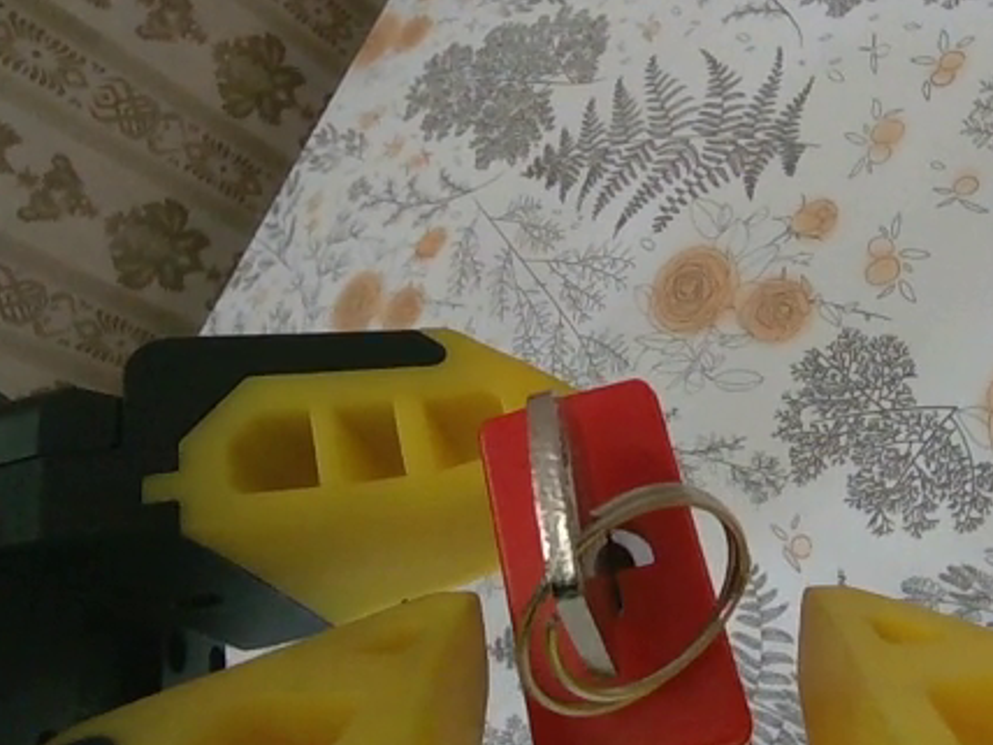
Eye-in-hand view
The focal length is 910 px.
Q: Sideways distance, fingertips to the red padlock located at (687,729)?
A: Right: 4 mm.
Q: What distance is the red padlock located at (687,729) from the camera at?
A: Around 82 mm.
